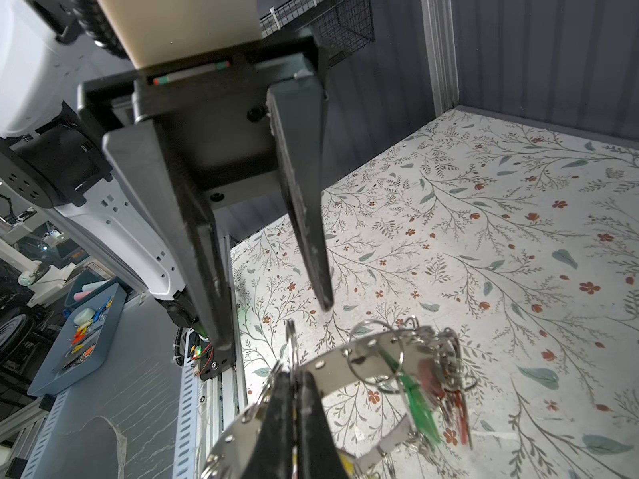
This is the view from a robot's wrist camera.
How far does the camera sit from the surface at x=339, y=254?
About 0.556 metres from the camera.

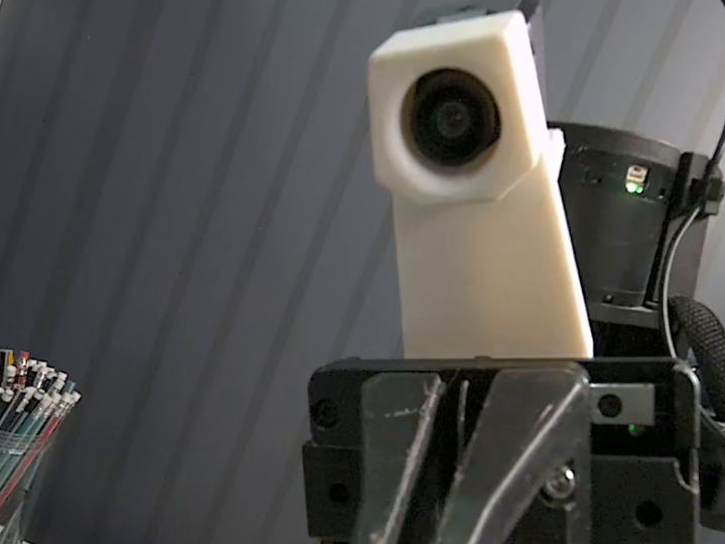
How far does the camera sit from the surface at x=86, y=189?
About 0.707 metres from the camera.

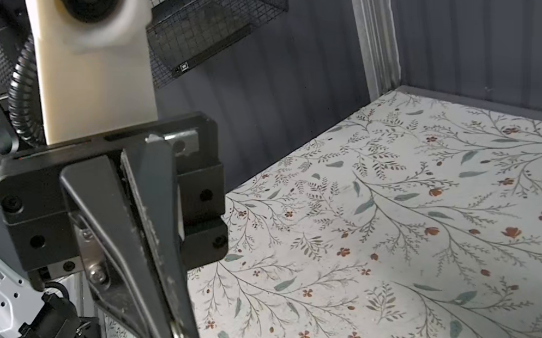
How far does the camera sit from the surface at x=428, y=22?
About 0.802 metres from the camera.

